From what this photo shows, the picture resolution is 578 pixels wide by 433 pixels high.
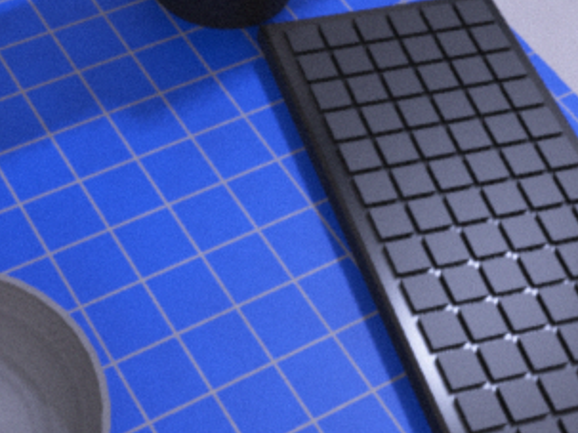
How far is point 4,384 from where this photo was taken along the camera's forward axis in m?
0.47

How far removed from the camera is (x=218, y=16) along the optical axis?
0.60 m

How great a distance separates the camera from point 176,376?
0.49 meters

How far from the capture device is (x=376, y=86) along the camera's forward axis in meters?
0.59
